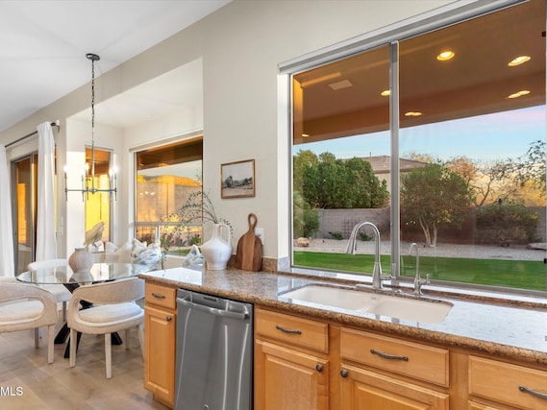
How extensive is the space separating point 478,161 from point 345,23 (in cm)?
114

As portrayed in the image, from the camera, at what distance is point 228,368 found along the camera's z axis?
185 centimetres

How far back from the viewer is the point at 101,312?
2883 mm

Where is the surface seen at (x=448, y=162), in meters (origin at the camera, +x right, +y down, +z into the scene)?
(0.99, -0.24, 2.00)

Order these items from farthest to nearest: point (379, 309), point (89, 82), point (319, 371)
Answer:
point (89, 82)
point (379, 309)
point (319, 371)

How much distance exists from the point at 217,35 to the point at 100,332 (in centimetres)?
262

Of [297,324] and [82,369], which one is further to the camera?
[82,369]

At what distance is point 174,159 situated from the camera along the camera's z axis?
4.78 m

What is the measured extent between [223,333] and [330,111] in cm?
166

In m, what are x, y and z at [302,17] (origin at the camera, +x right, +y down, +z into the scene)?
(0.19, -1.26, 2.32)

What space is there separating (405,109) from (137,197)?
4.32m

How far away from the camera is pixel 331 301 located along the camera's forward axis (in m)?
2.02

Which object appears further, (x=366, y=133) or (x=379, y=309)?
(x=366, y=133)

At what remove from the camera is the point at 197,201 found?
3.83 metres

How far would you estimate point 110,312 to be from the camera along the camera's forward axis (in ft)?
9.53

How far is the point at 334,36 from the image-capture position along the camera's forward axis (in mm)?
2193

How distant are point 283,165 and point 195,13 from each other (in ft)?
4.94

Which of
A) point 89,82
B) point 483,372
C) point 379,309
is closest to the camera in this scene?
point 483,372

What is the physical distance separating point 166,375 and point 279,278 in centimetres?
95

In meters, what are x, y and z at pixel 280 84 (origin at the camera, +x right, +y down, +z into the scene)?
(0.05, -0.86, 2.47)

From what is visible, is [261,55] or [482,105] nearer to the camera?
[482,105]

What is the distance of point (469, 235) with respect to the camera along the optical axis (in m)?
1.94

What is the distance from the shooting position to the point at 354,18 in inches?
83.2
